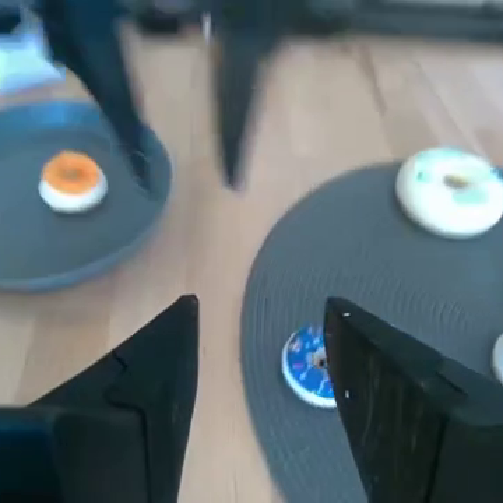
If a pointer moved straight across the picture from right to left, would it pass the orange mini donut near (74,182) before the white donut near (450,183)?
no
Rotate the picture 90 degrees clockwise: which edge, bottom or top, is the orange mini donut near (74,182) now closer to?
top
